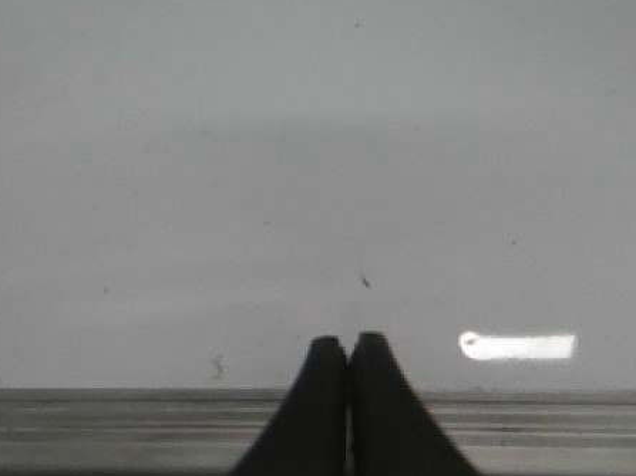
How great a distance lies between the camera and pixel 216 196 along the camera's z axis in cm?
17.5

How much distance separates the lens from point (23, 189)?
182mm

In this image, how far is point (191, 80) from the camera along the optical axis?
176 mm

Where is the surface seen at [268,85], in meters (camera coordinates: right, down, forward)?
(-0.012, -0.038, 0.173)

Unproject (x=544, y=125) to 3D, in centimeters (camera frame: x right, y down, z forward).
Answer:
(5.5, -2.7, 16.6)

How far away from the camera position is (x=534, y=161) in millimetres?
166

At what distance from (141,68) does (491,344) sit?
111 mm

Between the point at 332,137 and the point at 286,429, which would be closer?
the point at 286,429

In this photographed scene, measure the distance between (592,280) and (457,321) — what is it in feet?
0.110

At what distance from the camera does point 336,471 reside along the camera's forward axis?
0.258 ft

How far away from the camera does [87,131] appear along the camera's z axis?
179 mm

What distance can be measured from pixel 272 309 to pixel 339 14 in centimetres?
7.5

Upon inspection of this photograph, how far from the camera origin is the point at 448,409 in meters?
0.167

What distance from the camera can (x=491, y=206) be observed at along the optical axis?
0.551 ft

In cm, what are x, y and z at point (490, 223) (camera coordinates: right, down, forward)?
(4.2, -0.3, 16.8)

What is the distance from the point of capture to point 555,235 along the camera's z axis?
0.545ft

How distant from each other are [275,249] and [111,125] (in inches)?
2.06

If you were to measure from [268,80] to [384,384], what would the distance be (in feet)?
0.330

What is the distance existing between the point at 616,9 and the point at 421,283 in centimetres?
8.1

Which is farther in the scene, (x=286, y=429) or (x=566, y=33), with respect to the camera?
(x=566, y=33)

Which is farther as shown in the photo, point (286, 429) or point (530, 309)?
point (530, 309)
